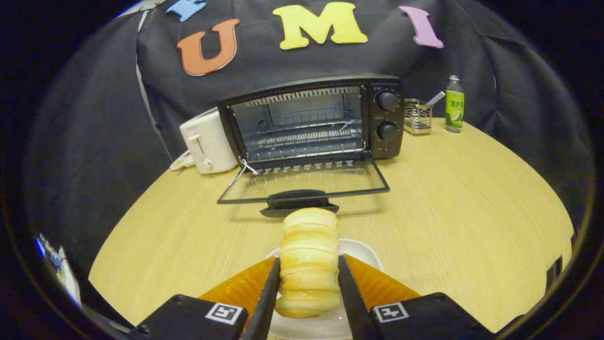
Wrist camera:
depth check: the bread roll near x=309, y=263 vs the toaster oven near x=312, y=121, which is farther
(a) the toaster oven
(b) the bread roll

a

